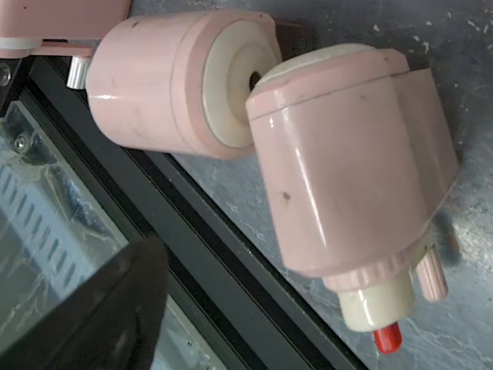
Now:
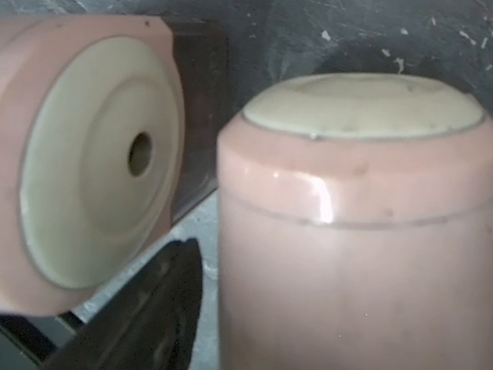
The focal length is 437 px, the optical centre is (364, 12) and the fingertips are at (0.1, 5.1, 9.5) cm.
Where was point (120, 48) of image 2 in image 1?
[245, 26]
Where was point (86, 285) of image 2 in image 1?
[234, 151]
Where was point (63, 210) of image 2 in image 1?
[221, 106]
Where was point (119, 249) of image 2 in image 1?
[247, 133]
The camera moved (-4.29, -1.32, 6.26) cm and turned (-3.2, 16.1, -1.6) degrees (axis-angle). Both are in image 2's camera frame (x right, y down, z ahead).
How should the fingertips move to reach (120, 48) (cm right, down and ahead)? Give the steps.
Same point in image 1: (245, 26)
Lens distortion: small
Corrected for the turn = (245, 26) rotated by (3.2, -16.1, 1.6) degrees = (98, -4)
Disparity in y = -4 - 48 = -52 px
Pixels from centre = -4 - 12 = -16 px
Depth = (focal length * move down - pixels from centre * move ahead) / disparity = (437 * (-1.32) - (-16) * 6.26) / (-52) = (-576.84 - (-100.16)) / (-52) = -476.68 / (-52) = 9.2 cm
Right of the camera = (x - centre x) * depth / focal length = (120 - 364) * 9.2 / 437 = -5.1 cm
Down from the camera = (y - centre y) * depth / focal length = (48 - 12) * 9.2 / 437 = 0.8 cm
From the fingertips = (right, down, depth) - fingertips = (-5.1, 0.8, 9.2) - (0.1, 5.1, 9.5) = (-5.2, -4.3, -0.3) cm
Between the fingers? no
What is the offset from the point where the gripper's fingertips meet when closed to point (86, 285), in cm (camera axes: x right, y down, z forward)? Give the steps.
Same point in image 1: (234, 151)
Lens distortion: small
Corrected for the turn = (234, 151) rotated by (3.2, -16.1, 1.6) degrees = (83, 136)
Disparity in y = 136 - 285 = -149 px
Pixels from centre = 136 - 12 = 124 px
Depth = (focal length * move down - pixels from centre * move ahead) / disparity = (437 * (-1.32) - 124 * 6.26) / (-149) = (-576.84 - 776.24) / (-149) = -1353.08 / (-149) = 9.1 cm
Right of the camera ~ -5.8 cm
Down from the camera ~ 5.3 cm
From the fingertips = (right, down, depth) - fingertips = (-5.8, 5.3, 9.1) - (0.1, 5.1, 9.5) = (-5.9, 0.2, -0.4) cm
Between the fingers? no
